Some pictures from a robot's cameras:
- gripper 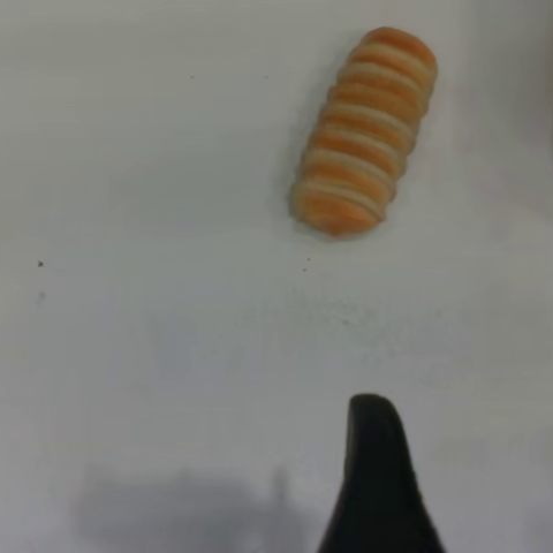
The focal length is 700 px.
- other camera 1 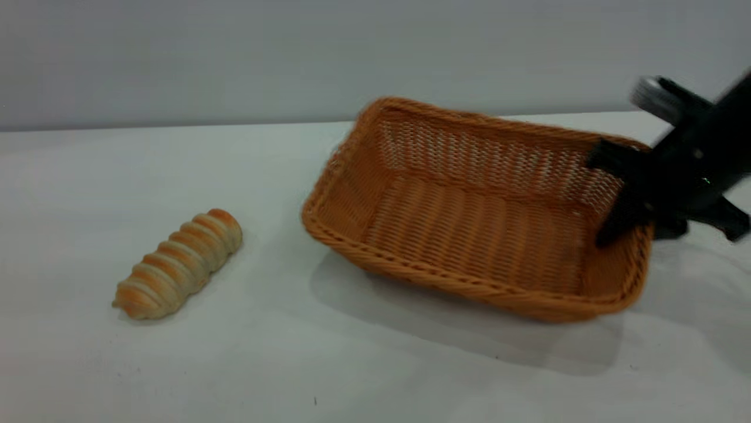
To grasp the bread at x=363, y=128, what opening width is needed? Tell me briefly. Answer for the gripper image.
The physical width of the bread at x=363, y=128 comes out to 7 cm.
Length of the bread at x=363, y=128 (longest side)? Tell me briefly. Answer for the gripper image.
Taking its longest dimension, the bread at x=363, y=128 measures about 15 cm.
